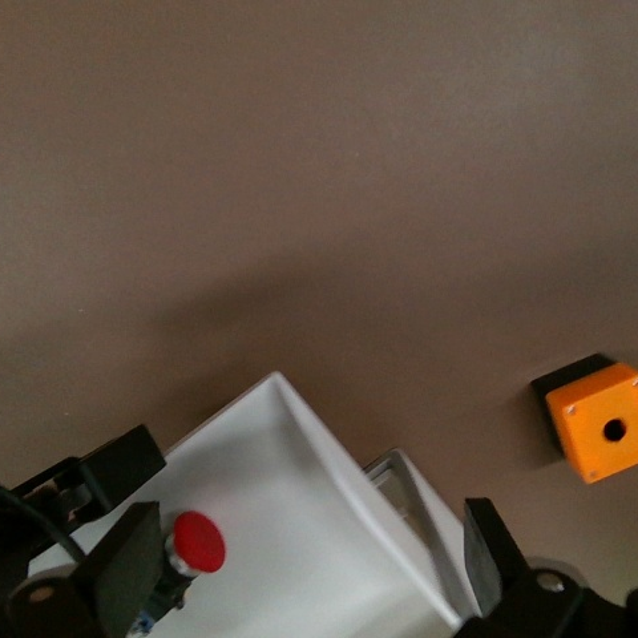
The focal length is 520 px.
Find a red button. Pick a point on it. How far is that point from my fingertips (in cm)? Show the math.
Where the fingertips would meet: pixel (313, 508), depth: about 16.4 cm
Red button: pixel (198, 538), depth: about 33.1 cm
Forward = object depth - fingertip depth = 33.1 - 16.4 = 16.7 cm
Right of the fingertips: about -8.6 cm
Down from the fingertips: about 8.1 cm
Distance = sqrt(forward^2 + right^2 + down^2) = sqrt(16.7^2 + (-8.6)^2 + 8.1^2) = 20.5 cm
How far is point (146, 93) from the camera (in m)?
0.394
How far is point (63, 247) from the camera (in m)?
0.417
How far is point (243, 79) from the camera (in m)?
0.397
